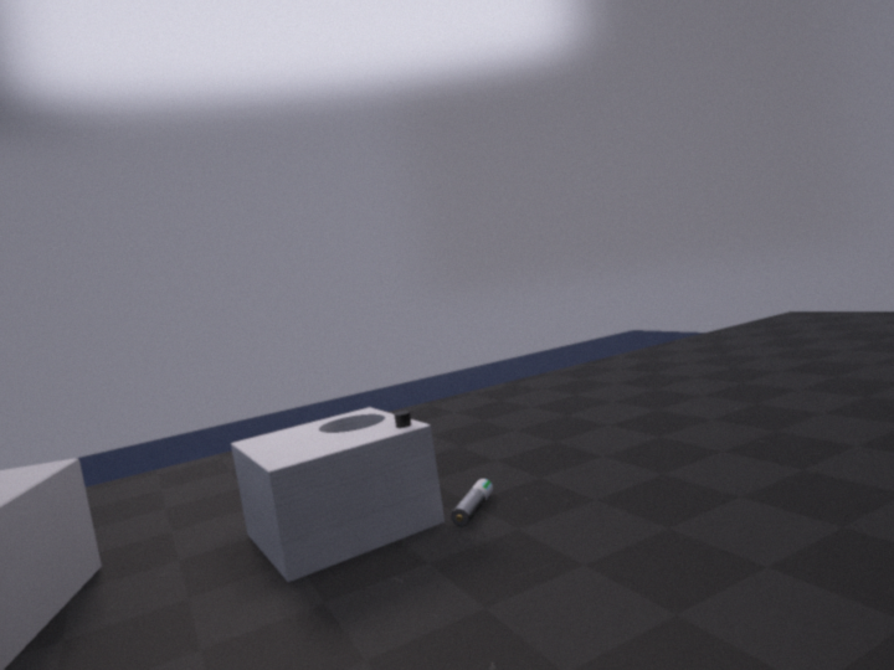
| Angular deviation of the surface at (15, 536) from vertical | 0° |
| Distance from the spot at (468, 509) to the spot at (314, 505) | 0.08 m |
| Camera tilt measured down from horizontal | 6° |
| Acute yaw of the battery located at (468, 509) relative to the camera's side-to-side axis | 69° |
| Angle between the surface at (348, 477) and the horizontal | 90° |
